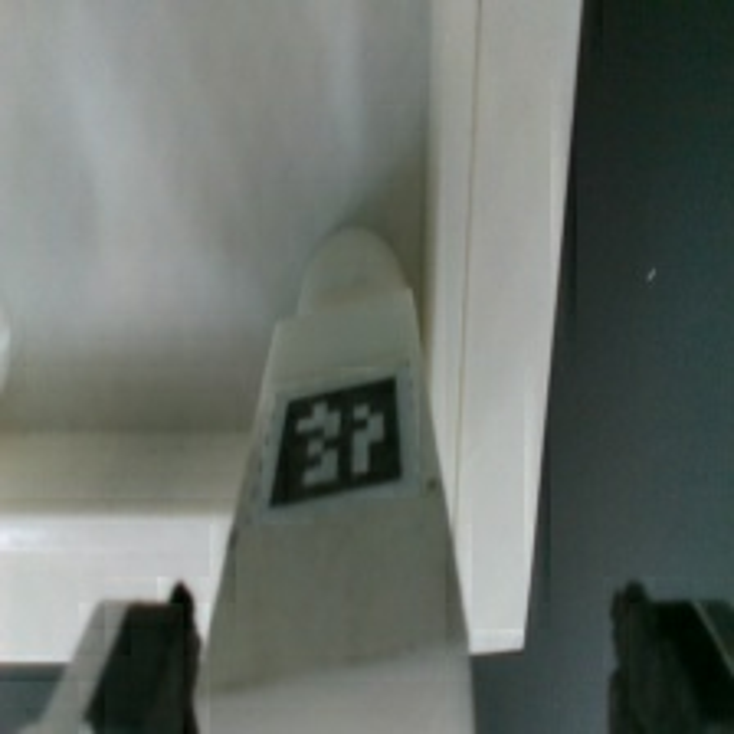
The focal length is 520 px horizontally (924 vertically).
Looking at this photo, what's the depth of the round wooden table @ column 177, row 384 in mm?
There isn't a round wooden table in this view.
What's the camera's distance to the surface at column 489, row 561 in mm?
137 millimeters
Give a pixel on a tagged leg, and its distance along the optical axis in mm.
column 345, row 460, 85 millimeters
